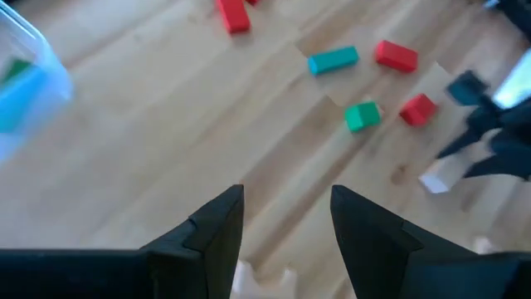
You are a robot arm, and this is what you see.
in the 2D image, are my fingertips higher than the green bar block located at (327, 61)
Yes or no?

No

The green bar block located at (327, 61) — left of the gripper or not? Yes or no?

No

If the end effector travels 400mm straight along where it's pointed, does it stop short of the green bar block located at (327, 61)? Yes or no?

No

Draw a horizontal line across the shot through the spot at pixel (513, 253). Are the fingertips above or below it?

Above

